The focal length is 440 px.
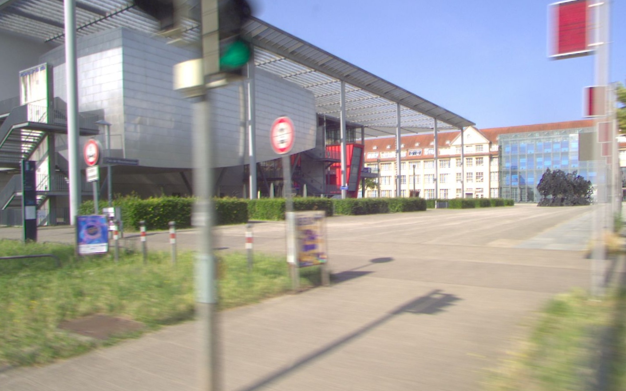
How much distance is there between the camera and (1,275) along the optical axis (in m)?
9.10

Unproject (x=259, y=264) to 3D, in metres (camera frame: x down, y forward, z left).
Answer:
(1.27, 8.42, 0.99)

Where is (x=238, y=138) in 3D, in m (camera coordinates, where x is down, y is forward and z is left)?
(-5.15, 42.09, 6.89)

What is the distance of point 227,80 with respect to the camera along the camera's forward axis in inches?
122

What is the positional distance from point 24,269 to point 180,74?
9.00m

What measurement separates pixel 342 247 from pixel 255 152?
3088cm

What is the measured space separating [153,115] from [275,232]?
20.3m

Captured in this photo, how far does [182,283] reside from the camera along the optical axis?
25.2ft

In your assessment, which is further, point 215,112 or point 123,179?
point 123,179

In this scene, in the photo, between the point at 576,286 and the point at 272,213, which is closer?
the point at 576,286

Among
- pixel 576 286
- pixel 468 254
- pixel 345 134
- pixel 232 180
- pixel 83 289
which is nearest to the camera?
pixel 576 286

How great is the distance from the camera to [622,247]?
9.56 m

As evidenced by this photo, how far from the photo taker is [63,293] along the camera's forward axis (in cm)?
716

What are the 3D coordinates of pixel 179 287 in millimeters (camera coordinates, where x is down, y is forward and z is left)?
(1294, 6536, 1926)

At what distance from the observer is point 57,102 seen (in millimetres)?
35977

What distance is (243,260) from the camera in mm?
9074

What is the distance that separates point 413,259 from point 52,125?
2812 centimetres

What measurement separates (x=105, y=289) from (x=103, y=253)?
3929mm

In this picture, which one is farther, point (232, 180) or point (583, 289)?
point (232, 180)

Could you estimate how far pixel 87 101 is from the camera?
36058mm

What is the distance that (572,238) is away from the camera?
13621 mm

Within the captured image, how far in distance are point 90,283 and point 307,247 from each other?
13.0 feet

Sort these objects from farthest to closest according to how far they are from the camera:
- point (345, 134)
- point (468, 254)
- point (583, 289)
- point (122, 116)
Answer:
point (345, 134), point (122, 116), point (468, 254), point (583, 289)
